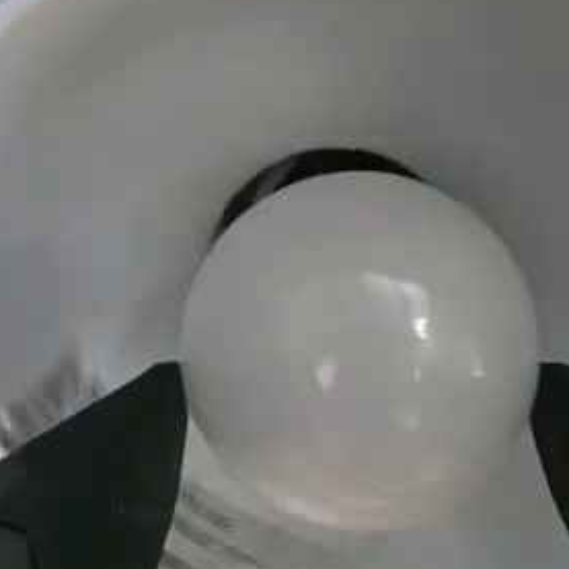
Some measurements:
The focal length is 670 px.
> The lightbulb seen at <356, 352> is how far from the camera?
3.7 inches
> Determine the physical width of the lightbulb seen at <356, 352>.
2.1 inches
